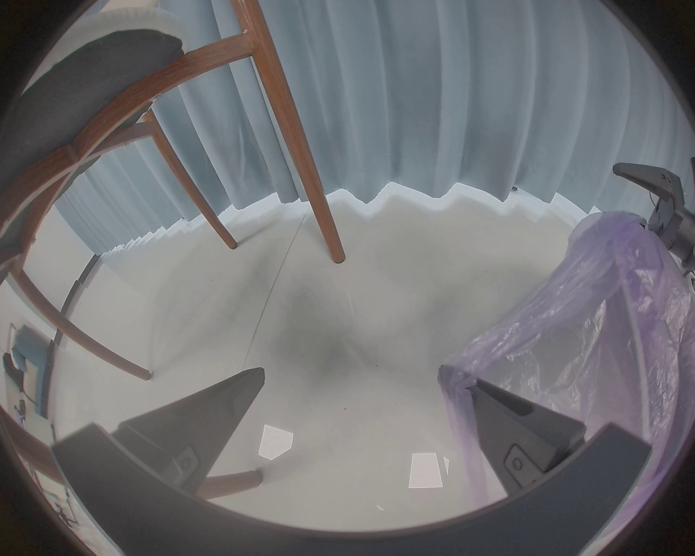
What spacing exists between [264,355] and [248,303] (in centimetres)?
12.7

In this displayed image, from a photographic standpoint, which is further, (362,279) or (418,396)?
(362,279)

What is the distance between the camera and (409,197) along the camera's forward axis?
500 mm

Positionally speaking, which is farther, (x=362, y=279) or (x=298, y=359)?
(x=362, y=279)

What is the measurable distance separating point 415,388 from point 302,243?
1.276 feet

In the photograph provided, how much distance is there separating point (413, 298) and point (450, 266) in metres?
0.109

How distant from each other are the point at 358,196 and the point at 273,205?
1.009 feet

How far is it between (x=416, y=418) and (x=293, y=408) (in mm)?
178

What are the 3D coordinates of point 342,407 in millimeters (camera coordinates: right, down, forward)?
(-6, 185, 237)

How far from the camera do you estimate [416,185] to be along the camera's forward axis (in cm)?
47.0

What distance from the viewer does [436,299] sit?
311 mm

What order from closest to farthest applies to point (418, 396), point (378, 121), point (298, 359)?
point (418, 396)
point (298, 359)
point (378, 121)

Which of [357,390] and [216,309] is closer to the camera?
[357,390]

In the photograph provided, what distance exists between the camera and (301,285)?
0.381m

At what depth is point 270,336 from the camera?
0.324 meters

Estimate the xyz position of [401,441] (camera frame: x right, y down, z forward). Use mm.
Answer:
(72, 217, 195)

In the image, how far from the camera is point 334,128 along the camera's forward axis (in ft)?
1.269

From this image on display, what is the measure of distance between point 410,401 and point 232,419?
0.789ft

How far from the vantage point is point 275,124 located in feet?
1.125

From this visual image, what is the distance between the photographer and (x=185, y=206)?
59.9 cm

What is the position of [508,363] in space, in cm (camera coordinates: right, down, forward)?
(24.1, 12.7, 21.1)

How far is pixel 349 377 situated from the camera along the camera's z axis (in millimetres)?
262

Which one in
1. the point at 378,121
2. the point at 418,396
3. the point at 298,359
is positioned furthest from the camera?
the point at 378,121
